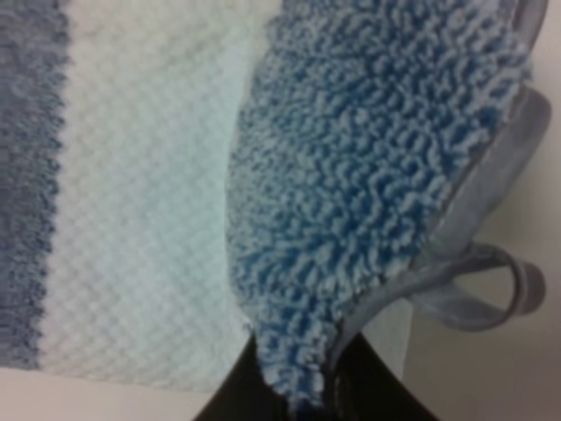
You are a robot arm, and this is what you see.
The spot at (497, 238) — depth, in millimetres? It's roughly 250 mm from the lens.
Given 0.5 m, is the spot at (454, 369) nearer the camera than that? yes
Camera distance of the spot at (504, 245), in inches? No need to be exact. Close to 10 in.
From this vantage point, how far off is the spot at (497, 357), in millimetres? 260 mm.
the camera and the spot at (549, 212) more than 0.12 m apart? yes
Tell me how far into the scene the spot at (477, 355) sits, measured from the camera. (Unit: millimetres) Somewhere near 259 mm.
